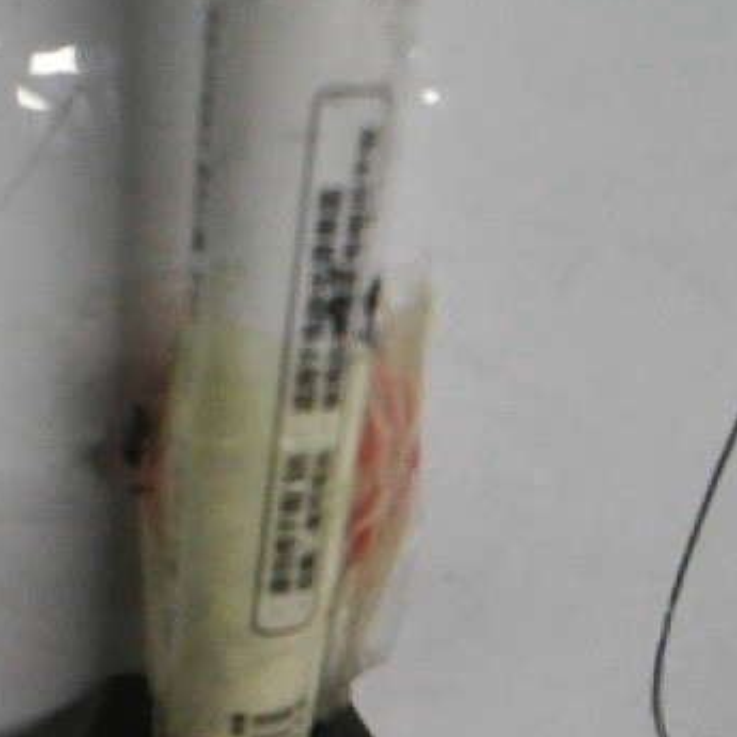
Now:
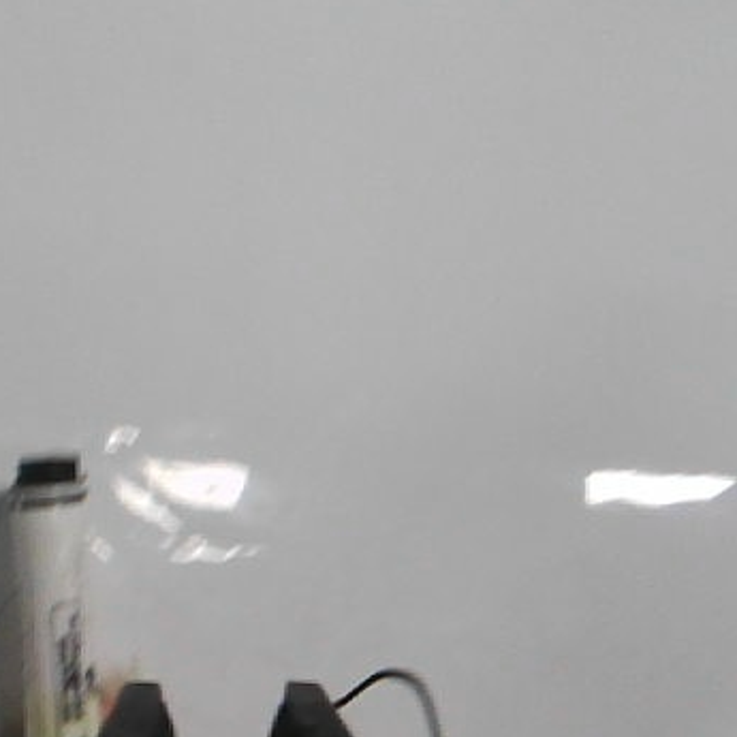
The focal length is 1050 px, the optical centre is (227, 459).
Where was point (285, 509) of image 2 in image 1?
out of view
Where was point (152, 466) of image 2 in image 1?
out of view
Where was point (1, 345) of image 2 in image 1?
out of view
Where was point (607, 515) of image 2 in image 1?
out of view
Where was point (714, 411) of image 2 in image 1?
out of view
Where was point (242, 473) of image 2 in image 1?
out of view
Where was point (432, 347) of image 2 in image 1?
out of view
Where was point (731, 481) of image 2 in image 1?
out of view
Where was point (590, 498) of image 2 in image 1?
out of view
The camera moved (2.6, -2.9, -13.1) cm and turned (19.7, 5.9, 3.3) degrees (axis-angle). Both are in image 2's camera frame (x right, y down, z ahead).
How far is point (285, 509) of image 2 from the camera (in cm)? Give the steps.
Match in image 1: out of view, so can't triangulate
Depth by eye ~ 24.0 cm
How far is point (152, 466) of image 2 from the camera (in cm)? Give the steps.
Match in image 1: out of view, so can't triangulate
Depth by eye ~ 22.9 cm
